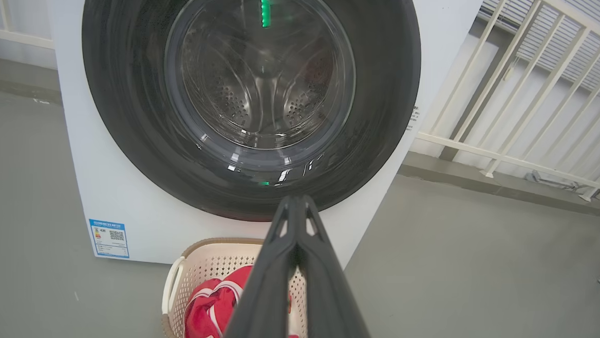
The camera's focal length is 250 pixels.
[INFO] the point at (476, 181) distance from lens: 158.1 centimetres.
[INFO] the point at (107, 141) distance from lens: 42.8 centimetres.
[INFO] the point at (143, 331) distance from lens: 47.8 centimetres.
[INFO] the point at (138, 137) distance from lens: 40.1 centimetres.
[INFO] the point at (510, 122) distance from lens: 159.0 centimetres.
[INFO] the point at (557, 260) distance from lens: 110.5 centimetres.
